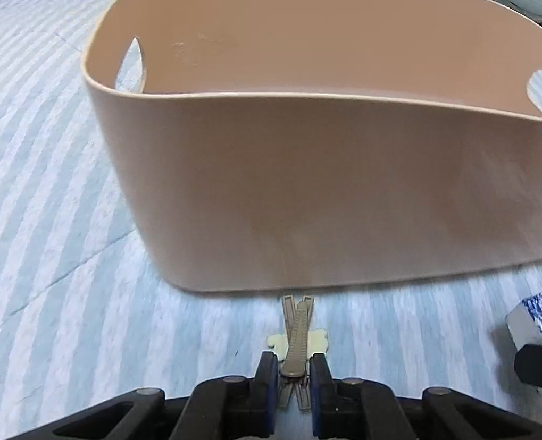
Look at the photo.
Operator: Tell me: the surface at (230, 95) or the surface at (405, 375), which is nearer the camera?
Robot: the surface at (230, 95)
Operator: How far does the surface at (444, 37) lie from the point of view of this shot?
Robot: 27.7 cm
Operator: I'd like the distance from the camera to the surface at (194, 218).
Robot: 13.5 cm
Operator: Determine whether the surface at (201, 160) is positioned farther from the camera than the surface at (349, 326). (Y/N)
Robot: N
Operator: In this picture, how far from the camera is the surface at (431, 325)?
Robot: 18.4 cm
